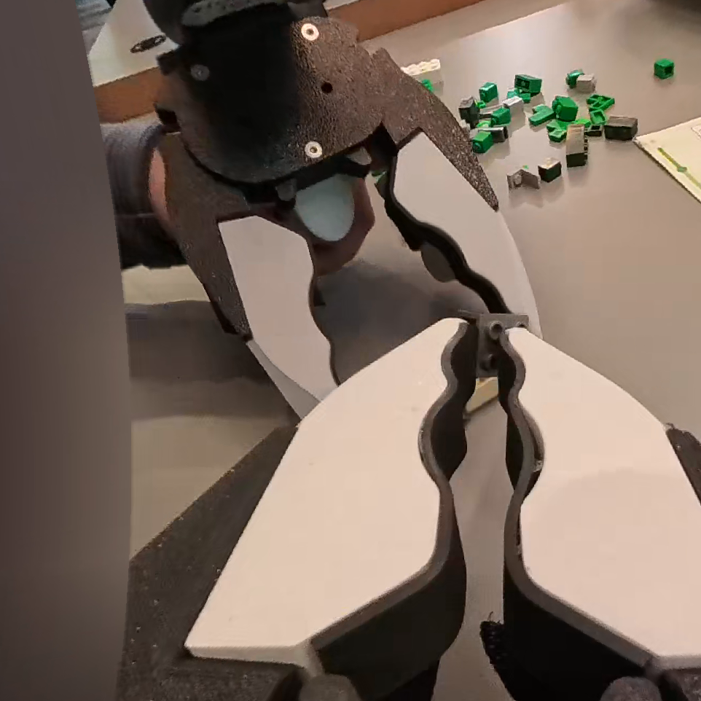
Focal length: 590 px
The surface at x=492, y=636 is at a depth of 162 millimeters.
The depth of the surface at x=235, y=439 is 258 millimeters.
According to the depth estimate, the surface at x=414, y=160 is 219 millimeters from the camera.
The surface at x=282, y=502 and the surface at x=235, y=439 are 178 millimeters apart.
